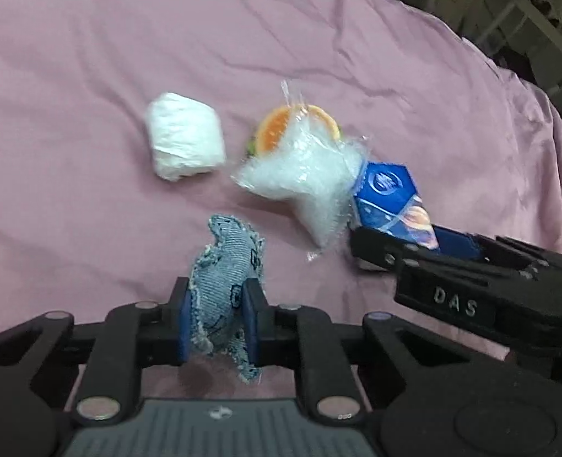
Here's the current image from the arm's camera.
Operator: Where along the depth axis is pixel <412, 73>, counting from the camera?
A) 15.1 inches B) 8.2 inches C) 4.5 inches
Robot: A
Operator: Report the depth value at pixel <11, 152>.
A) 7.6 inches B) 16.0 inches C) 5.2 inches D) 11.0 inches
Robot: A
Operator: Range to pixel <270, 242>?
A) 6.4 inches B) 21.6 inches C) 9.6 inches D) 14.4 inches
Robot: C
